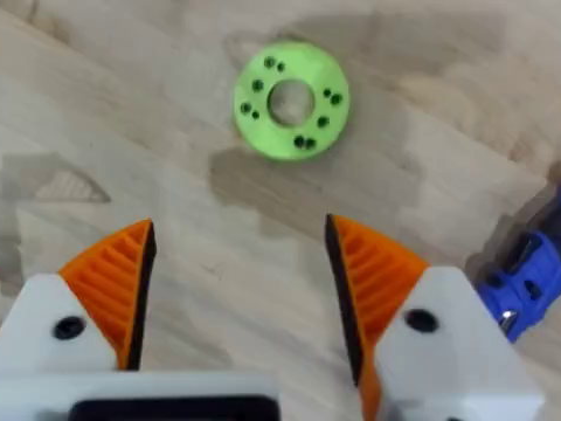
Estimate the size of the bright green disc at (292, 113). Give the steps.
True size ≈ 8.7 cm
Endpoints: (292, 42), (292, 159)
Size in pixels = 159 - 42 = 117 px
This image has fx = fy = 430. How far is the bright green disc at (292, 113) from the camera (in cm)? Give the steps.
Distance from the camera = focal length * true size / size in pixels = 430 * 8.7 / 117 = 32.0 cm
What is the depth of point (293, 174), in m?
0.36
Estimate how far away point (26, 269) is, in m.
0.43
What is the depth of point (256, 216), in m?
0.38
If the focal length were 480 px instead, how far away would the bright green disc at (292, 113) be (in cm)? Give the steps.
Distance from the camera = focal length * true size / size in pixels = 480 * 8.7 / 117 = 35.7 cm
